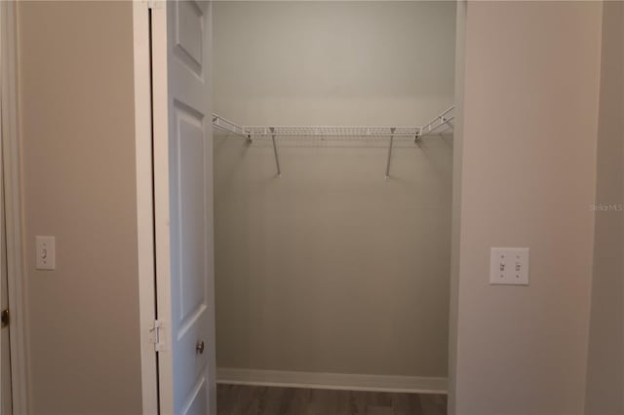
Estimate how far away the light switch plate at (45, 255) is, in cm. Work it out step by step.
Opposite edges: (45, 235), (45, 270)
Physical size ~ 11.3 cm
Size in pixels = 270 - 235 = 35 px
Focal length ~ 330 px
Distance from the camera = focal length * physical size / size in pixels = 330 * 11.3 / 35 = 106.5 cm
